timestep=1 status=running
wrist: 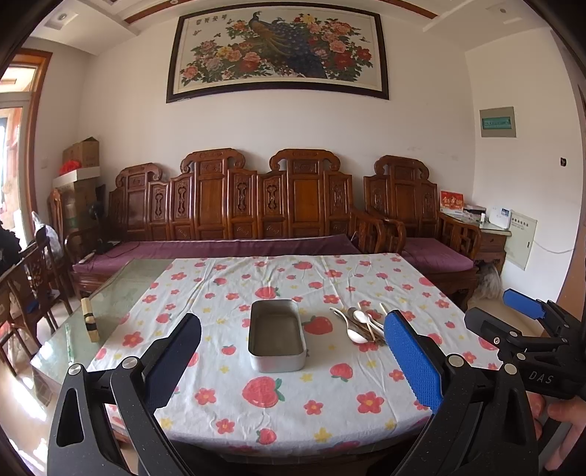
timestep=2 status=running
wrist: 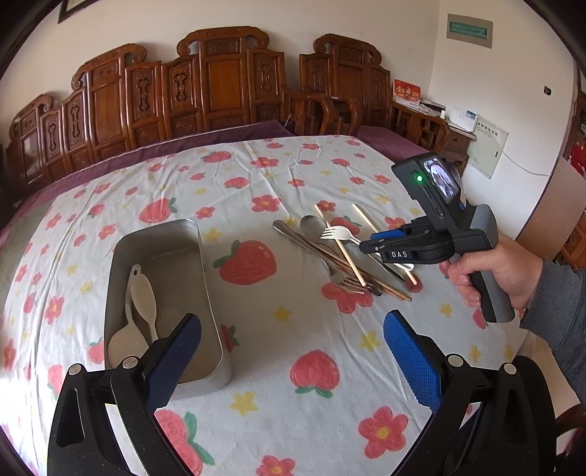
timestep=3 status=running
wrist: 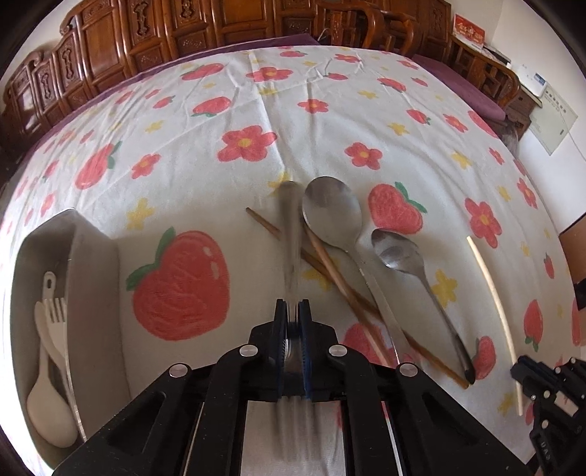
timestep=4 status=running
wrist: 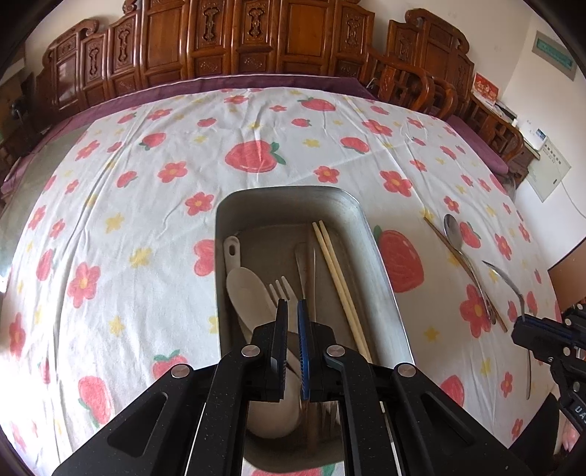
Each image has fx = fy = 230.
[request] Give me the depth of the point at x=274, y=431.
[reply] About 0.12 m.
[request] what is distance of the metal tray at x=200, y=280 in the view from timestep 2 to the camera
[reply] About 0.27 m.
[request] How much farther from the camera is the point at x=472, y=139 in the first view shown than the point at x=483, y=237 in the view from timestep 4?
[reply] 1.32 m.
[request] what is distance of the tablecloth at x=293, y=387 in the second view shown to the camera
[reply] About 0.19 m.
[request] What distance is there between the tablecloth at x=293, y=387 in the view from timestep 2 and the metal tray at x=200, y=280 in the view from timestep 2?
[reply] About 0.17 m.
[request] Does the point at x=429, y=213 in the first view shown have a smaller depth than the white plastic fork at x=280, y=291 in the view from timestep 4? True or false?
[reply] False.
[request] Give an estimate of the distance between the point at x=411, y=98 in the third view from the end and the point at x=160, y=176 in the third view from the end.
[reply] About 1.80 m.
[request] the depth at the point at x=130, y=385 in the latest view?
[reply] About 0.13 m.
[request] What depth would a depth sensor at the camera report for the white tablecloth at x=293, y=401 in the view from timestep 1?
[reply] About 0.35 m.
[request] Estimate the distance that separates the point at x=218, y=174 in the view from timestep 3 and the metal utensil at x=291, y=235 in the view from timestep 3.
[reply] About 0.09 m.
